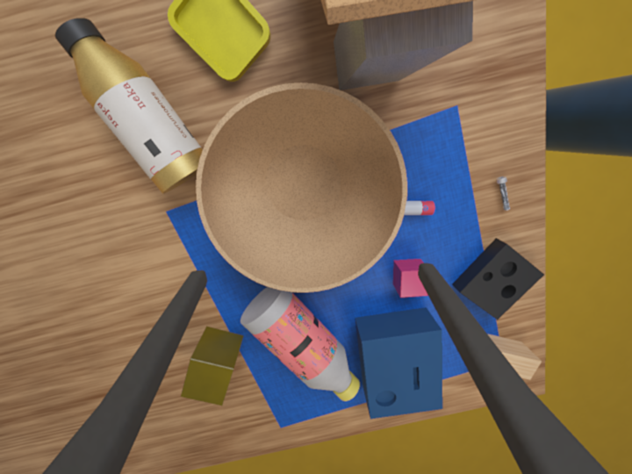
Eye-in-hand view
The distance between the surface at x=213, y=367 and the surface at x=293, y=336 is 89 millimetres.
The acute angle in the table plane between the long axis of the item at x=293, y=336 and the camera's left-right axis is 51 degrees.
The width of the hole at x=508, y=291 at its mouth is 17 millimetres.
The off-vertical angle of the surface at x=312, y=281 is 3 degrees.
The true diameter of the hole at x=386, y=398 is 24 millimetres.
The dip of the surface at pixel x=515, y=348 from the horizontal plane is 90 degrees.
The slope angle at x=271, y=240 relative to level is 49 degrees.
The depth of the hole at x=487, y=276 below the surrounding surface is 6 millimetres.
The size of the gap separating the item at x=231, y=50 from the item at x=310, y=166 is 43 millimetres.
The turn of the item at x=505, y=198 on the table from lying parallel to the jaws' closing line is 70 degrees.
